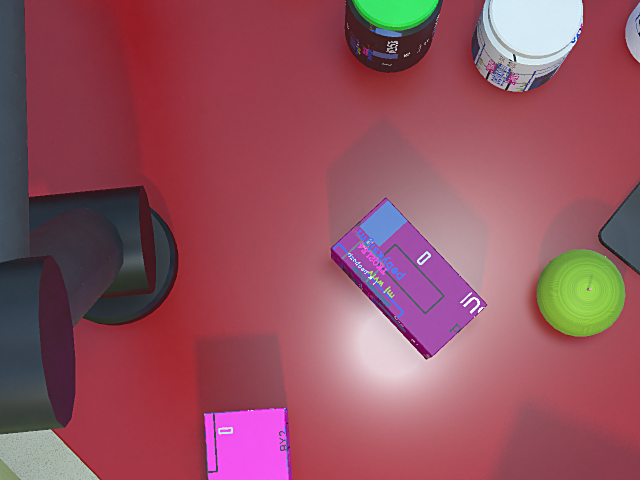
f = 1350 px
1. I'm curious how wide the box seen at [407, 279] is. [mm] Just the number.
68
2. Estimate the actual length of the box seen at [407, 279]. [mm] Just the number.
123
3. What's the camera's distance to the box seen at [407, 279]? [mm] Just the number.
1131
